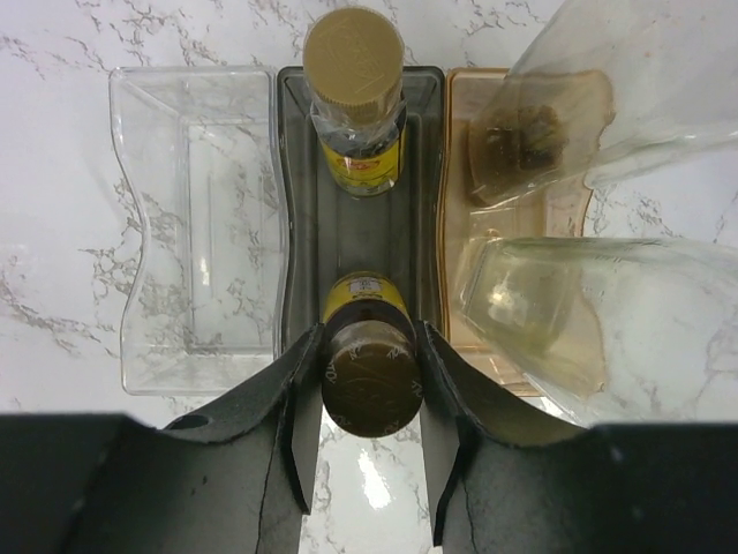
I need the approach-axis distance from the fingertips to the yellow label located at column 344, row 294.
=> 1.9 centimeters
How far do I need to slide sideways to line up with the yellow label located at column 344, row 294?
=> Left 1.0 centimeters
